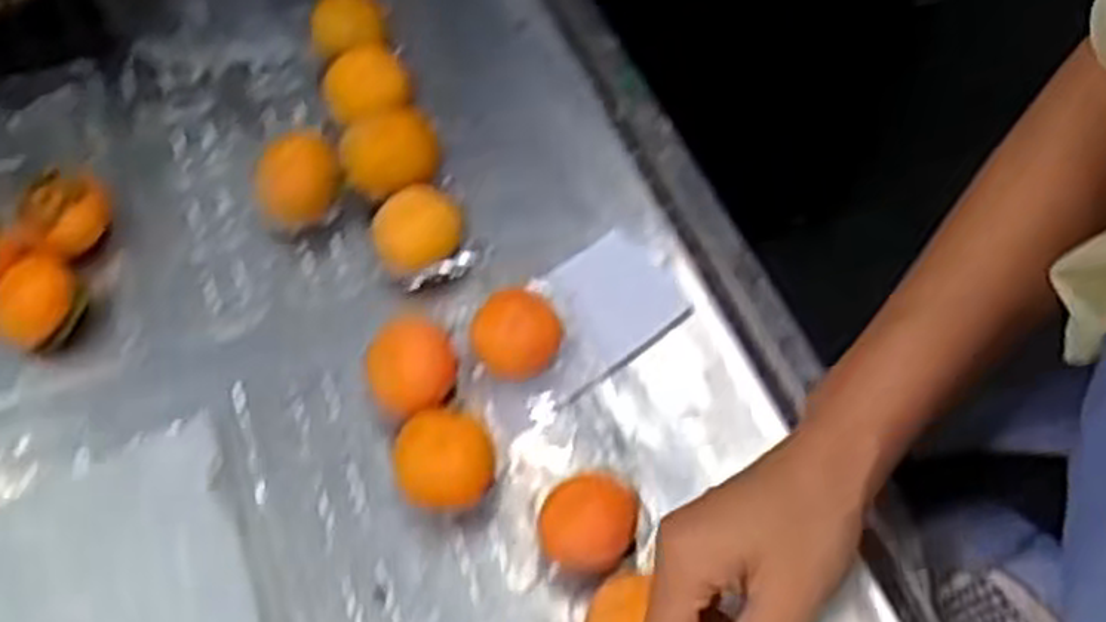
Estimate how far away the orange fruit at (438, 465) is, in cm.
54.1
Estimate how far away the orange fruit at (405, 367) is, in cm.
57.3
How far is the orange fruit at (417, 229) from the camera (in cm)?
61.4
